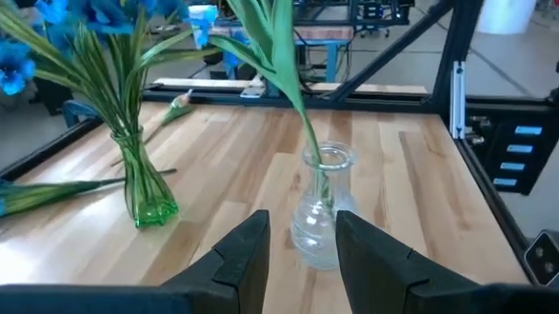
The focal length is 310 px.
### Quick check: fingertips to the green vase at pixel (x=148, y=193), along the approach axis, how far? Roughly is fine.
27 centimeters

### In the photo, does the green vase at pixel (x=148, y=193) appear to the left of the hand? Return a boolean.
true

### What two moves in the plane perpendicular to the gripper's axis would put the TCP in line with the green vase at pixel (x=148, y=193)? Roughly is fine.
left: 18 centimeters / down: 11 centimeters

